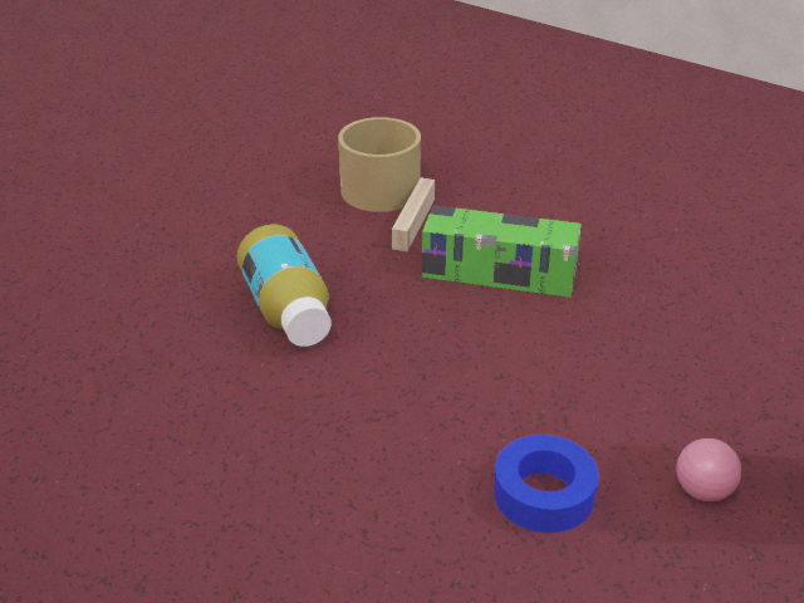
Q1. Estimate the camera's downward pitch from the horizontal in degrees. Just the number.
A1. 37

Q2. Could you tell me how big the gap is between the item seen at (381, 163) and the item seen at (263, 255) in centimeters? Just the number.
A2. 9

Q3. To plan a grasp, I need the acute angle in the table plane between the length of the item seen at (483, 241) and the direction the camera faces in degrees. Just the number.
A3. 76

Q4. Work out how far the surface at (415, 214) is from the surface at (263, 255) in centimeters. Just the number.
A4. 14

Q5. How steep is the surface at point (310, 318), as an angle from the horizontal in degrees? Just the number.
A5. 90

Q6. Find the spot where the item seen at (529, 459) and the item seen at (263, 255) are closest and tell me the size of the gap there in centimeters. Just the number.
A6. 15

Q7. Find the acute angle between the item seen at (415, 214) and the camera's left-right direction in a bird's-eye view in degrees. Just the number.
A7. 73

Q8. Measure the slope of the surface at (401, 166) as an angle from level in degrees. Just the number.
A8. 90

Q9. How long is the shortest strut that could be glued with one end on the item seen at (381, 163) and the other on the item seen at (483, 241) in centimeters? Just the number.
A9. 6

